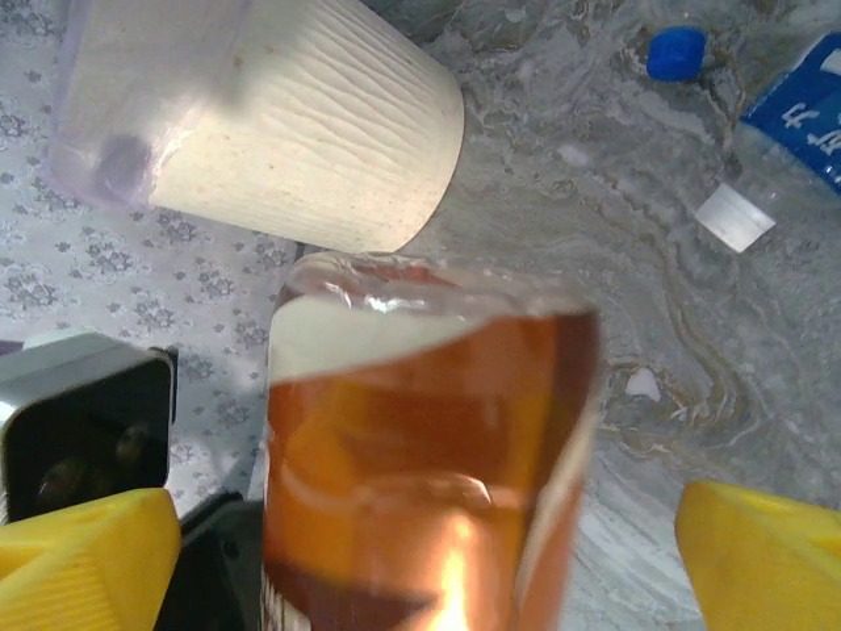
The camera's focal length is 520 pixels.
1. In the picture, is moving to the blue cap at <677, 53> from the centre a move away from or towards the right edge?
towards
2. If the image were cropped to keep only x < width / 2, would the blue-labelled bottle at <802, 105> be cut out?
yes
